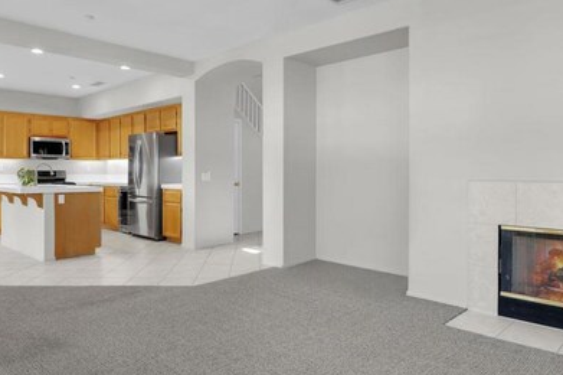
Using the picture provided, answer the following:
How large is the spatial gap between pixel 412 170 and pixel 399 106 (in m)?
1.06

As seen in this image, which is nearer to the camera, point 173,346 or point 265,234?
point 173,346

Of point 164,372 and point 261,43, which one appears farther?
point 261,43

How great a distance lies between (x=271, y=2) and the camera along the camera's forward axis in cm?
402

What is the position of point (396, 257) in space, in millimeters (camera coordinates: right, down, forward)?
(1278, 783, 4910)

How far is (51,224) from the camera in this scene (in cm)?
525

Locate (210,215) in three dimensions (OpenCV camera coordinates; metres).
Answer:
(-1.10, 0.43, 6.43)

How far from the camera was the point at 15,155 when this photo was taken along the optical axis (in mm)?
7752

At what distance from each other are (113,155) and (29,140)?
158cm

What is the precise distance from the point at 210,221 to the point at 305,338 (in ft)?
12.1

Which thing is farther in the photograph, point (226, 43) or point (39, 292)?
point (226, 43)

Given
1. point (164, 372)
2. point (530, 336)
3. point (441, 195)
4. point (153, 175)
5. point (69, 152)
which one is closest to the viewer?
point (164, 372)

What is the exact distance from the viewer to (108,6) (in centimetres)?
398

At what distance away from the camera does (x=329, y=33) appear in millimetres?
4541

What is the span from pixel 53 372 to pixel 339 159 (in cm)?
387

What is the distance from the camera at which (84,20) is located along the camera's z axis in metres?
4.35

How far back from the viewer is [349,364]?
2.63 m

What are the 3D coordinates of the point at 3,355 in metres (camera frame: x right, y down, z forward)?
(-1.76, 1.06, 2.56)

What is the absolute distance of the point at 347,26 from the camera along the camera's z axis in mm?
4394

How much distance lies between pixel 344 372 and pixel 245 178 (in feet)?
18.4

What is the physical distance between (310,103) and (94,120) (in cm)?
574

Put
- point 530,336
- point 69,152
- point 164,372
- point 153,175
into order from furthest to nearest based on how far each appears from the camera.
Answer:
point 69,152, point 153,175, point 530,336, point 164,372

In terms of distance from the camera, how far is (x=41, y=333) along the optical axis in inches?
115
